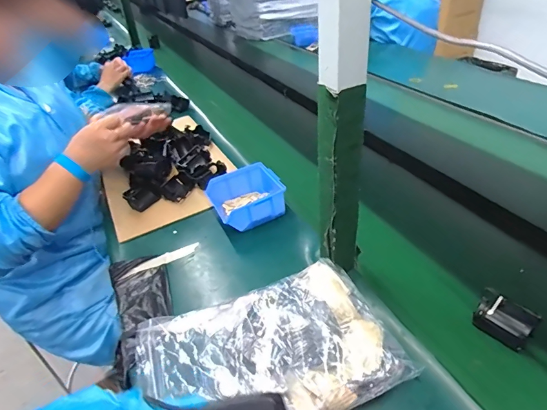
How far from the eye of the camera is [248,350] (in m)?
0.490

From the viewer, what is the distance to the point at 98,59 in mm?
1951

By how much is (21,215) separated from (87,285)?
0.888 feet

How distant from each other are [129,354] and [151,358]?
0.057m

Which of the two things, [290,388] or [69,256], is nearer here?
[290,388]

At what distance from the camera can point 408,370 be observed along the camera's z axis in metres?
0.447

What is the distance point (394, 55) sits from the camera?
5.680ft

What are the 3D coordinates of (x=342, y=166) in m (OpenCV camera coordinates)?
(0.086, -0.048, 0.465)

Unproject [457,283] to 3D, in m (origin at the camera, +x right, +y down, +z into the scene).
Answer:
(0.342, 0.147, 0.693)

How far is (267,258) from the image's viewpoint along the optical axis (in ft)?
2.186

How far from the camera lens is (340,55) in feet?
1.260

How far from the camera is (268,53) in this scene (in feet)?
6.701

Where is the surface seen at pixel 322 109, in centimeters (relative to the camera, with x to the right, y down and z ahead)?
(5.7, -11.3, 43.9)

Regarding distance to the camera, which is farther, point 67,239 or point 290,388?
point 67,239

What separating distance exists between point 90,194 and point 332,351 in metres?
0.625

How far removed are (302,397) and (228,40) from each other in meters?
2.347

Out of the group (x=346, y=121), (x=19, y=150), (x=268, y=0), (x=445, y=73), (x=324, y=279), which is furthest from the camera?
(x=268, y=0)

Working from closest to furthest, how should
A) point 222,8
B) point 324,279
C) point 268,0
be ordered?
point 324,279 → point 268,0 → point 222,8

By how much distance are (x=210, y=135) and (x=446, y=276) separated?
0.692 metres

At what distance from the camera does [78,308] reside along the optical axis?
32.83 inches

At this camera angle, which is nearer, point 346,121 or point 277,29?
point 346,121

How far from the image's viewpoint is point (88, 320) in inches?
33.19

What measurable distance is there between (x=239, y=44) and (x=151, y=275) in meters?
1.744
